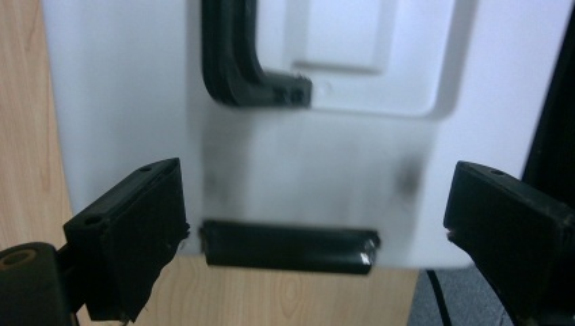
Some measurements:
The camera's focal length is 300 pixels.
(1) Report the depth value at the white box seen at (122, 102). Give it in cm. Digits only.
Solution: 10.5
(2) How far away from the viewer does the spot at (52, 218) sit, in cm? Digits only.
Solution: 26.9
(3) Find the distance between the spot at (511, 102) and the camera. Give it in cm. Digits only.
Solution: 11.0
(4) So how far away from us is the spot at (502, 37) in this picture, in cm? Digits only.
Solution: 10.4
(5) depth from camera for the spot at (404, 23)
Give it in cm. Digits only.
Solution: 10.4
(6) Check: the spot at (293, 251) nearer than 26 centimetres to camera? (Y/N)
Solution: Y.
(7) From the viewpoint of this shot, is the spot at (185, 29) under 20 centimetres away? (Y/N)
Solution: Y.
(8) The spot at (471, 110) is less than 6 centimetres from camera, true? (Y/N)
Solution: N.
